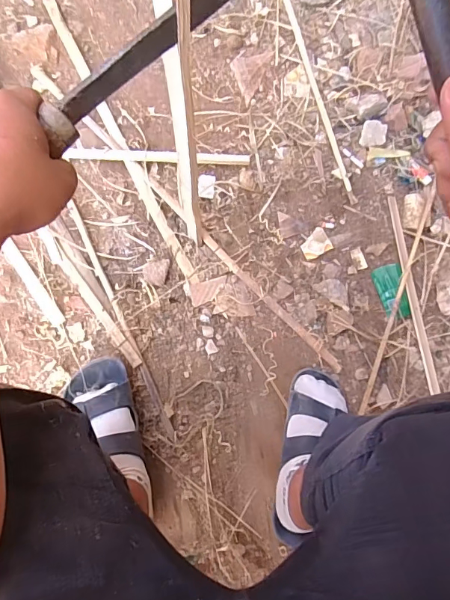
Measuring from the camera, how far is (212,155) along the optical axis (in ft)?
2.735

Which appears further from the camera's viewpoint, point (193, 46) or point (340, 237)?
point (193, 46)

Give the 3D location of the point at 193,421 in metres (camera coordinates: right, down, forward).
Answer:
(-0.051, 0.199, 0.701)

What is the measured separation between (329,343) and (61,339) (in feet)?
1.528

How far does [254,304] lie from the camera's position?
0.762 metres

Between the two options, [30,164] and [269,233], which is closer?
[30,164]

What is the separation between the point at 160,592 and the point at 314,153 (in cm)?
77.1

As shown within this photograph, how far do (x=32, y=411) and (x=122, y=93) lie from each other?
0.758 metres

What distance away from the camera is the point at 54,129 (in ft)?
0.964

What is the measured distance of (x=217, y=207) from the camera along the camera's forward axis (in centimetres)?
82.5

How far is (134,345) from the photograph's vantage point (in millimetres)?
723

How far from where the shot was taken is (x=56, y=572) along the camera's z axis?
0.961 feet

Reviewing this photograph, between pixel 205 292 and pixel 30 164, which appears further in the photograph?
pixel 205 292

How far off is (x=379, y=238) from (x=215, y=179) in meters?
0.332

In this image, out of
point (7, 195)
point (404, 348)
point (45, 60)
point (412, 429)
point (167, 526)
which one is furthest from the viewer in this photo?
point (45, 60)

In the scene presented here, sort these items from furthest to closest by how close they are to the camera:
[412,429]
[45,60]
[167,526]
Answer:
1. [45,60]
2. [167,526]
3. [412,429]

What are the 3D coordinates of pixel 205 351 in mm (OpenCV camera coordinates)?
(-32, 87, 729)

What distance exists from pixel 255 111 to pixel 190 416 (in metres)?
0.608

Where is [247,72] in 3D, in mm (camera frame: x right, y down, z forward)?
(47, -479, 904)

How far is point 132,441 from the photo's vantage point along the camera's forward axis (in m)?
0.637

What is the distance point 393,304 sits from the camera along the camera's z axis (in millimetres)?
784

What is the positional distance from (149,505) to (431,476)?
435 millimetres

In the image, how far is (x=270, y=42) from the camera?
92.6cm
